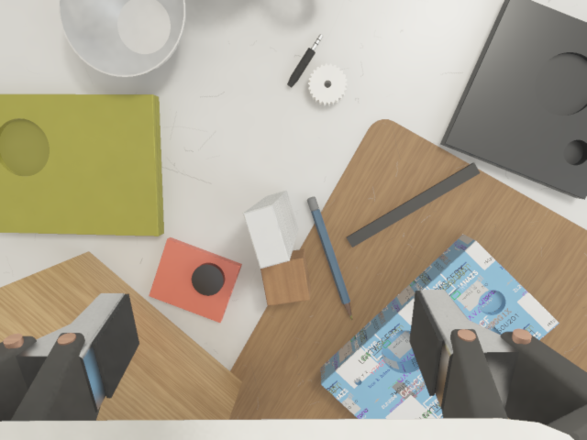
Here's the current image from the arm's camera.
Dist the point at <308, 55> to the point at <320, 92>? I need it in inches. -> 1.2 inches
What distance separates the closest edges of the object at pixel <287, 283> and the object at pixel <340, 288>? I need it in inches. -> 0.6 inches
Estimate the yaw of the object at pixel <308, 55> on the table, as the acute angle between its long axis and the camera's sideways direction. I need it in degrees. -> 56°
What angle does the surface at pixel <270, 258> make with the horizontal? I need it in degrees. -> 0°
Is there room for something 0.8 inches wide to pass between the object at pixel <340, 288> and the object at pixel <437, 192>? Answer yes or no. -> no
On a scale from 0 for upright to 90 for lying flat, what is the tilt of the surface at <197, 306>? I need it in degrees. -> 90°
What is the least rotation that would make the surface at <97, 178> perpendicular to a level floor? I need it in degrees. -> 90°
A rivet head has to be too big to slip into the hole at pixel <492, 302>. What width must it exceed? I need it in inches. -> 0.8 inches
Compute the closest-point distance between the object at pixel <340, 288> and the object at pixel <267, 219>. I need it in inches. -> 0.6 inches
